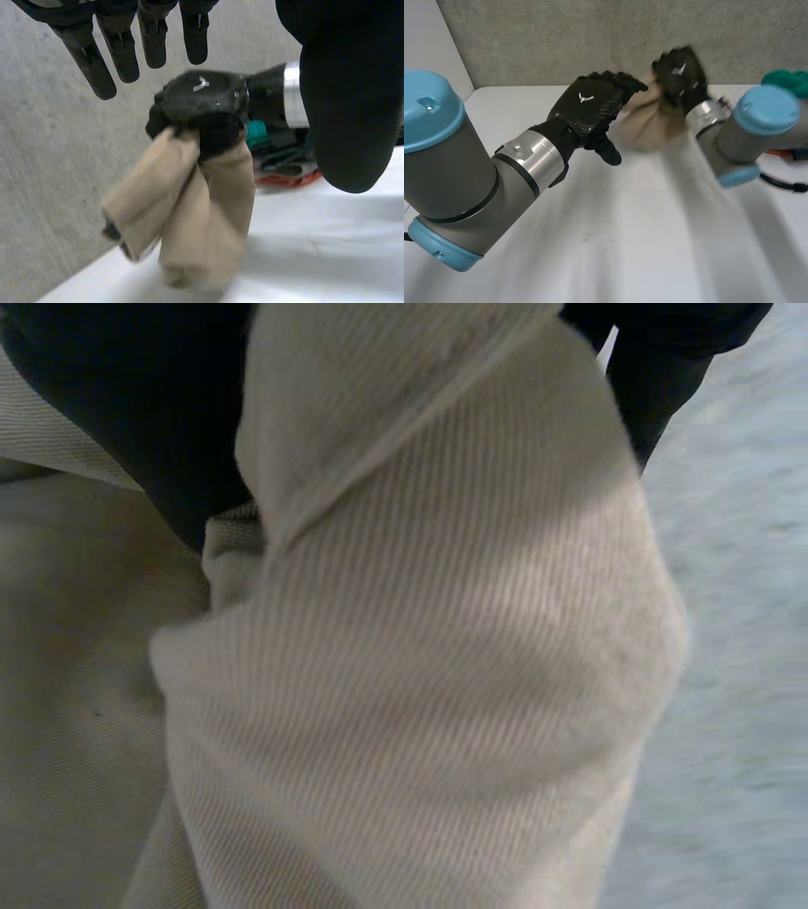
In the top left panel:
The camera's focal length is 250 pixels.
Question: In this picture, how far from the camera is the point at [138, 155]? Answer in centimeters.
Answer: Along the camera's viewing axis, the point at [138, 155] is 75.2 cm out.

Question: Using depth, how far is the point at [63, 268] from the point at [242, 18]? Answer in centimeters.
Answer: Measured in 3D, the distance from the point at [63, 268] to the point at [242, 18] is 122.5 cm.

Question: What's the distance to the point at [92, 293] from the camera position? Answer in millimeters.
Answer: Seen from the camera, the point at [92, 293] lies at a depth of 484 mm.

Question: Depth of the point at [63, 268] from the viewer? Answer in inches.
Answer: The point at [63, 268] sits 23.1 in from the camera.

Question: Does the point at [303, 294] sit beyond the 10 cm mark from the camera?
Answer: Yes

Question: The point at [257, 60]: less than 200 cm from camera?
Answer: Yes

